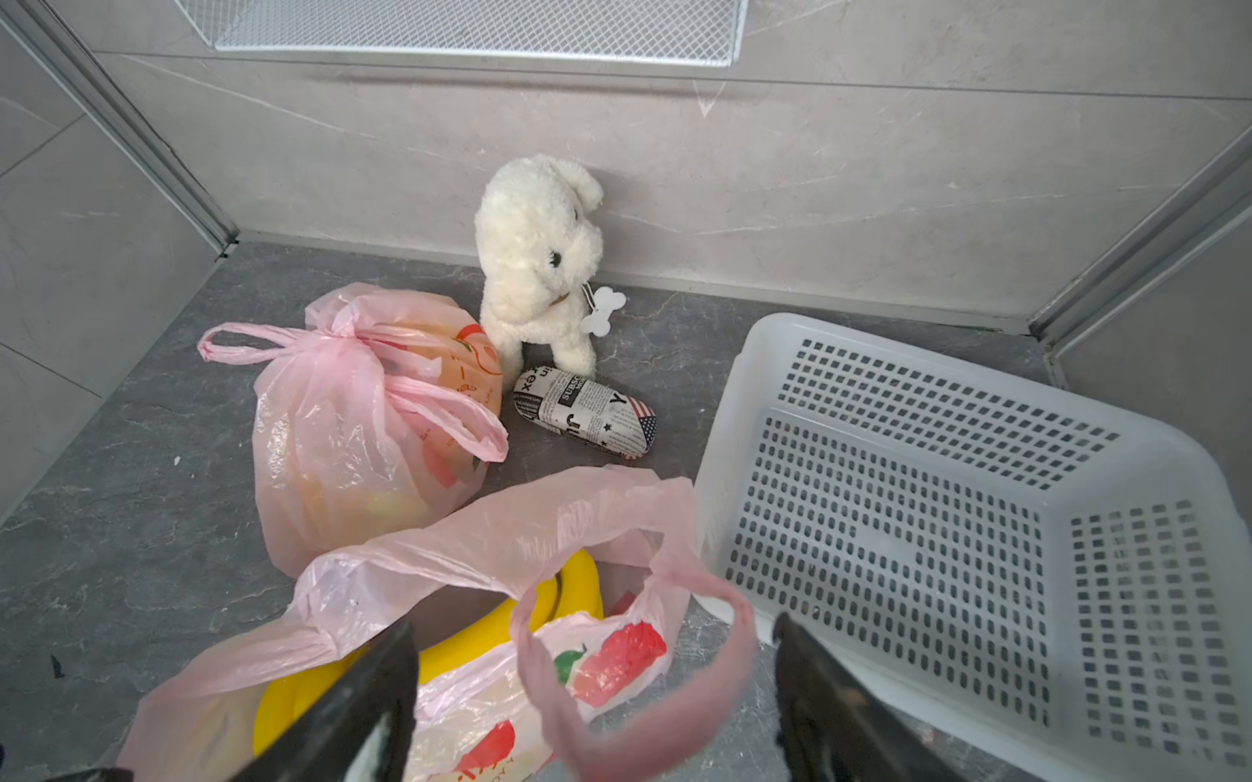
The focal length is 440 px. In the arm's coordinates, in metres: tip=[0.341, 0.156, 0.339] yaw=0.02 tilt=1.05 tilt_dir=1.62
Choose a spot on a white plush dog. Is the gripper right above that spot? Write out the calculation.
White plush dog: at (541, 248)
Where the gripper would land: (622, 685)
Gap right in the image ≈ -0.059 m
Gap up in the image ≈ 0.273 m
Image right, in the arm's axes = (cos(yaw), sin(yaw)) = (cos(0.02), sin(0.02)) = (1.000, 0.020)
Image up, in the arm's axes = (-sin(yaw), cos(yaw)) = (-0.020, 1.000)
Move = gap right * image right + gap up * image up = -0.059 * (1.000, 0.020) + 0.273 * (-0.020, 1.000) = (-0.064, 0.272) m
New position = tip + move = (0.341, 0.156) + (-0.064, 0.272) = (0.277, 0.428) m
Distance to move = sqrt((-0.064)^2 + 0.272^2) = 0.279 m
Lined up (within 0.02 m)? 0.279 >= 0.02, so no
